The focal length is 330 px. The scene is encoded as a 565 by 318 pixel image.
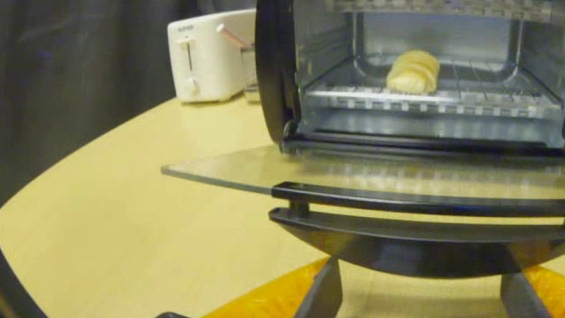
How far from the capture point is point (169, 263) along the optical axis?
0.23m

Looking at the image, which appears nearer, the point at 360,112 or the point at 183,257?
the point at 183,257

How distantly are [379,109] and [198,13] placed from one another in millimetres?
808

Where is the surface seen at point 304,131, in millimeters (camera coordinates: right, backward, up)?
(21, -316, 30)

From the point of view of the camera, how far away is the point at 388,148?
0.28 meters

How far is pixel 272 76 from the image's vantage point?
0.953 ft

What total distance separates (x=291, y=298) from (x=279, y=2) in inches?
9.75

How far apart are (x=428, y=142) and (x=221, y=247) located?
20.4cm

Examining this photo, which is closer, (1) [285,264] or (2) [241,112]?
(1) [285,264]

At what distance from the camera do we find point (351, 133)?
304mm

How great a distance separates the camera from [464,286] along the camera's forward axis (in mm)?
157

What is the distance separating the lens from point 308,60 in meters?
0.30

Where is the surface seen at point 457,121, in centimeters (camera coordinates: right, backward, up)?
(16.3, -27.3, 4.1)

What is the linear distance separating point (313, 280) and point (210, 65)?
0.47m

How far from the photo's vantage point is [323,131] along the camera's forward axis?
315mm

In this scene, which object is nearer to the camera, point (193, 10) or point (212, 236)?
point (212, 236)

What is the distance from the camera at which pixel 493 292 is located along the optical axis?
0.481 feet
